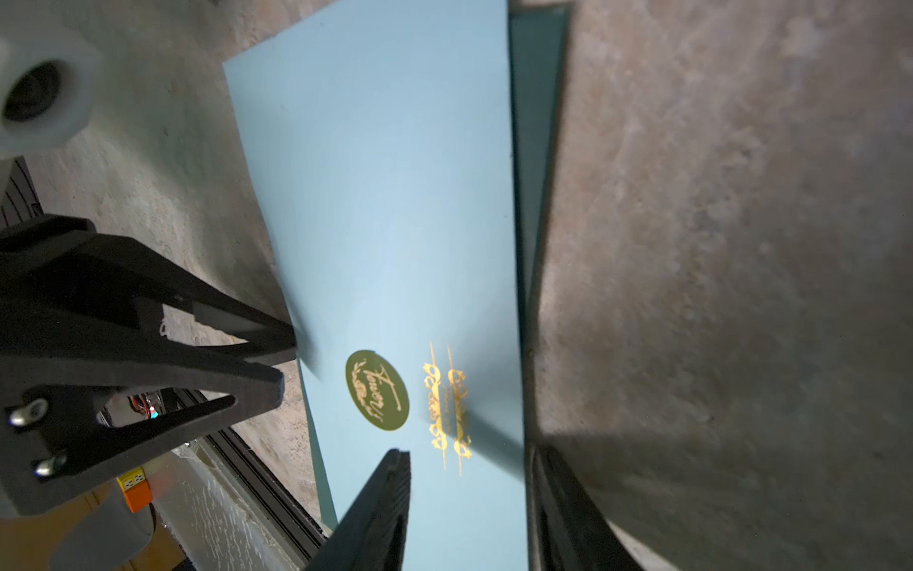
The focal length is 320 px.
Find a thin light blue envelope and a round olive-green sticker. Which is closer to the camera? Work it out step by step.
Thin light blue envelope: pixel (372, 96), depth ≈ 8.9 cm
Round olive-green sticker: pixel (372, 377), depth ≈ 12.6 cm
Comparison: 8.9 < 12.6
Closer: thin light blue envelope
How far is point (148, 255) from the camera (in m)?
0.14
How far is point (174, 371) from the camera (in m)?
0.11
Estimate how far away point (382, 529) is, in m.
0.07
